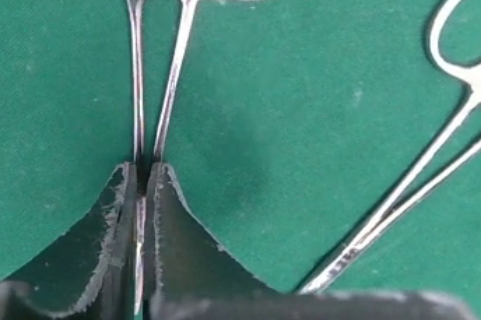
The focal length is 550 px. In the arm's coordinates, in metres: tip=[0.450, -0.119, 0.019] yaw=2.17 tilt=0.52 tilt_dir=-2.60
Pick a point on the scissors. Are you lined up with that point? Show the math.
Scissors: at (478, 76)
Going straight down, the gripper lands at: (148, 169)
Error right in the picture: about 0.089 m
Error up in the picture: about 0.026 m
Picture right, in the arm's axes = (cos(yaw), sin(yaw)) = (cos(2.17), sin(2.17)) = (-0.564, 0.826)
Picture up, in the arm's axes = (-sin(yaw), cos(yaw)) = (-0.826, -0.564)
Move = error right * picture right + error up * picture up = 0.089 * (-0.564, 0.826) + 0.026 * (-0.826, -0.564) = (-0.072, 0.059) m
Goal = tip + move = (0.450, -0.119) + (-0.072, 0.059) = (0.378, -0.060) m
Length of the move = sqrt((-0.072)^2 + 0.059^2) = 0.093 m
Lined up (within 0.02 m)? 0.093 >= 0.02, so no
